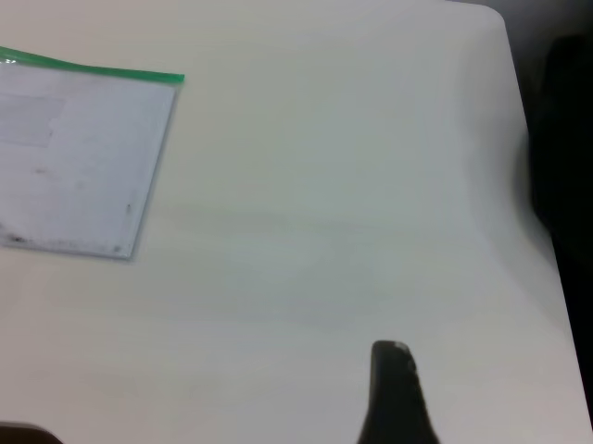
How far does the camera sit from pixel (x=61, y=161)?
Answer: 54.2 cm.
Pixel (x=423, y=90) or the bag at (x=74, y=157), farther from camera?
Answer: Pixel (x=423, y=90).
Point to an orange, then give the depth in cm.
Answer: This photo doesn't show any orange.
